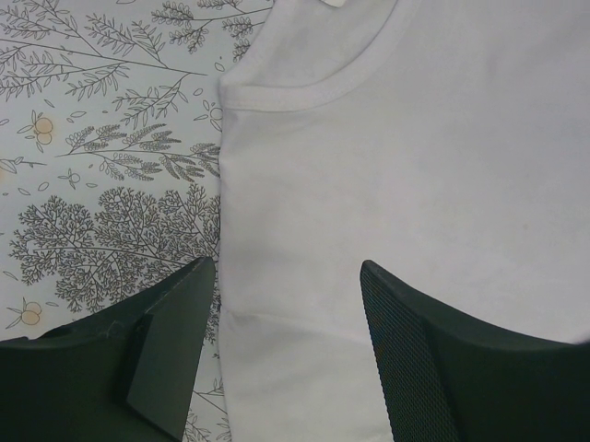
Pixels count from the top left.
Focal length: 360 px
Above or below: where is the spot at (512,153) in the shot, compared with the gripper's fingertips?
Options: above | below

above

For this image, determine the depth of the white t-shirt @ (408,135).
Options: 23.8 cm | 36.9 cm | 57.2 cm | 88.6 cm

23.8 cm

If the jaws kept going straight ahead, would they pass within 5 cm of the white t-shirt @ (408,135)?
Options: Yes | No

No

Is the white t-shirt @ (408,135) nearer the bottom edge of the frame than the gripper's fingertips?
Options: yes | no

no

